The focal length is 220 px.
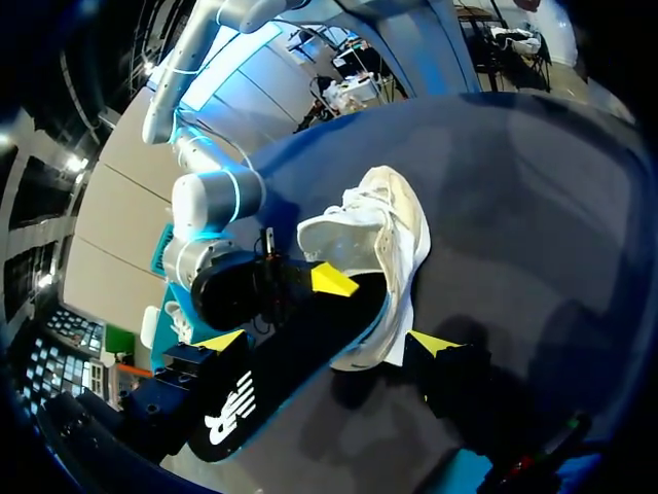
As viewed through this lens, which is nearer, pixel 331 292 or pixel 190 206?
pixel 331 292

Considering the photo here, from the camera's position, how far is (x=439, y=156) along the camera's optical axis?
31.4cm

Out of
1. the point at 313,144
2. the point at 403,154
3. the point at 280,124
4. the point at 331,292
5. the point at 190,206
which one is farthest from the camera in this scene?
the point at 280,124

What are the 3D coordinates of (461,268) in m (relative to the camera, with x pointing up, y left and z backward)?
(-0.020, -0.170, -0.238)

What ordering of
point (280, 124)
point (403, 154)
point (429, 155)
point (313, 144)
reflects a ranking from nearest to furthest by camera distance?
point (429, 155)
point (403, 154)
point (313, 144)
point (280, 124)

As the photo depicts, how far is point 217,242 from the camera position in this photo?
0.926 ft

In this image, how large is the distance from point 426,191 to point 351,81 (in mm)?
2413

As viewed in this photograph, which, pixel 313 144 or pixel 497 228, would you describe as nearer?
pixel 497 228

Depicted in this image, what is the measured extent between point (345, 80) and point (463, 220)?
8.464 feet

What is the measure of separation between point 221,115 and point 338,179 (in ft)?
6.861

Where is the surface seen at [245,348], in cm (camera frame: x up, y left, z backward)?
(-5.5, 4.7, -10.9)

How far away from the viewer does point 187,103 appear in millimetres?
1258

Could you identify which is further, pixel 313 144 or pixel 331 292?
pixel 313 144

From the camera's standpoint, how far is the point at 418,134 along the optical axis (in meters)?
0.360

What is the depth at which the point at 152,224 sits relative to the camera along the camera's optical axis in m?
1.647

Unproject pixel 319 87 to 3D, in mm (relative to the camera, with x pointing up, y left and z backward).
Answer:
(2067, 99, -2170)

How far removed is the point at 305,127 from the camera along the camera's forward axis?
7.964 feet

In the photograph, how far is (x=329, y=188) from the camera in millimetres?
454

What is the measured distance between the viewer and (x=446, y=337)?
21.7 cm

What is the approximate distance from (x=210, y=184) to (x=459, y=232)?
381 millimetres

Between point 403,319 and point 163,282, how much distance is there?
72.00 inches

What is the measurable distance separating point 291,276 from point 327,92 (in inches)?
103.50

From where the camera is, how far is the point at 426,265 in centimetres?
27.0
